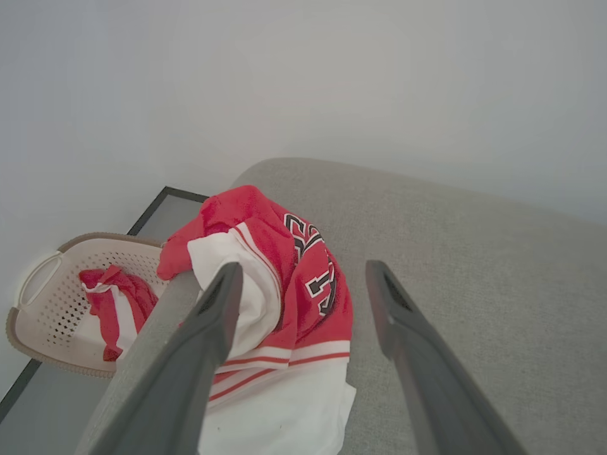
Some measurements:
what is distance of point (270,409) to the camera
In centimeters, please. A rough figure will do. 24 cm
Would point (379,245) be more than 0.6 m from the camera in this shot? no
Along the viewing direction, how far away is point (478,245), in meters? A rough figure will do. 0.35 m
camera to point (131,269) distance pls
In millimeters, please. 653 mm
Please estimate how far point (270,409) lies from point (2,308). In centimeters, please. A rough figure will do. 53 cm
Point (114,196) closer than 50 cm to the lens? no
